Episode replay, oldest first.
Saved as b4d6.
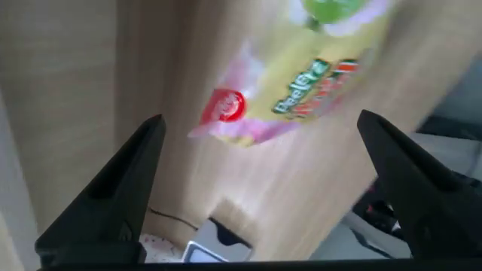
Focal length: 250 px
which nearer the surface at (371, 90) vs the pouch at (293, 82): pouch at (293, 82)
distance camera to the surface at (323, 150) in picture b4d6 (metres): 0.338
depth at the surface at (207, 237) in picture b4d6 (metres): 0.482
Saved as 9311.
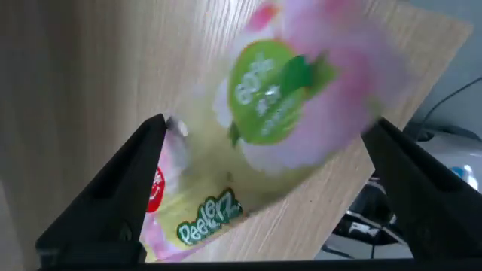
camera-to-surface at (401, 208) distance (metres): 0.090
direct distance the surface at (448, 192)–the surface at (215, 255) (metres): 0.321
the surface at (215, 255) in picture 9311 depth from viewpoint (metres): 0.339
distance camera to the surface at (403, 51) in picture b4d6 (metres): 0.265
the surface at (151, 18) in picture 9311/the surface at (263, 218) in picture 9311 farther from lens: surface at (263, 218) in picture 9311
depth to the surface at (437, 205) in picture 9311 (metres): 0.073
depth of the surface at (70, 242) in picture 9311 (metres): 0.062
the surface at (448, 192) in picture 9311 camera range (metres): 0.075
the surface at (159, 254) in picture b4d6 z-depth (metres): 0.570
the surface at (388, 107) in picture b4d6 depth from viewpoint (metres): 0.289
